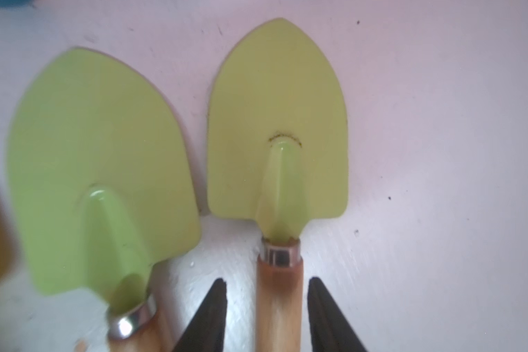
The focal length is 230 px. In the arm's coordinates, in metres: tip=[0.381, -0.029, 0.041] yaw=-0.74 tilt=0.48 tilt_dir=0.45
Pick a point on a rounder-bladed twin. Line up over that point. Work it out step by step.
Rounder-bladed twin: at (99, 167)
Spot straight below the gripper: (265, 282)
Error right in the picture: about -0.074 m
Error up in the picture: about 0.047 m
Picture right, in the arm's axes = (cos(yaw), sin(yaw)) = (cos(-0.74), sin(-0.74)) = (0.738, -0.674)
Picture up, in the arm's axes = (-sin(yaw), cos(yaw)) = (0.674, 0.738)
Move = error right * picture right + error up * picture up = -0.074 * (0.738, -0.674) + 0.047 * (0.674, 0.738) = (-0.023, 0.085) m
Goal = tip + move = (0.381, -0.029) + (-0.023, 0.085) = (0.358, 0.056) m
Length of the move = sqrt((-0.023)^2 + 0.085^2) = 0.088 m
Already lined up (within 0.02 m)? 0.088 >= 0.02, so no
